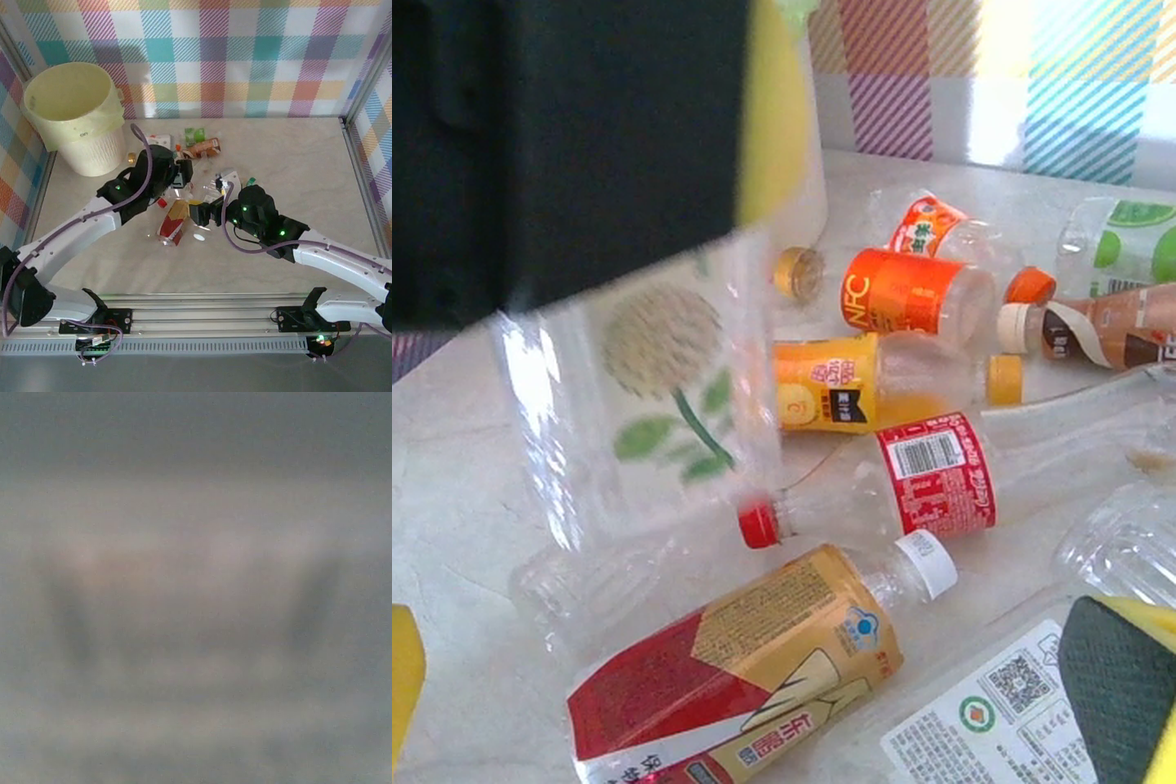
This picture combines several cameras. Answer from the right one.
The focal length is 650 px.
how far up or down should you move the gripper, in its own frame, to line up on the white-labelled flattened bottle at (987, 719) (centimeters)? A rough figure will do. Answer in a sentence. The up/down move of the end effector in its own frame that lines it up with the white-labelled flattened bottle at (987, 719) is 14 cm down.
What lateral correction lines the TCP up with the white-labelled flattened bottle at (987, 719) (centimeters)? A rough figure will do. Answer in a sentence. The left-right offset of the white-labelled flattened bottle at (987, 719) with respect to the end effector is 9 cm right.
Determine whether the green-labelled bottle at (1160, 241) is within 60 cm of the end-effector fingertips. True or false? true
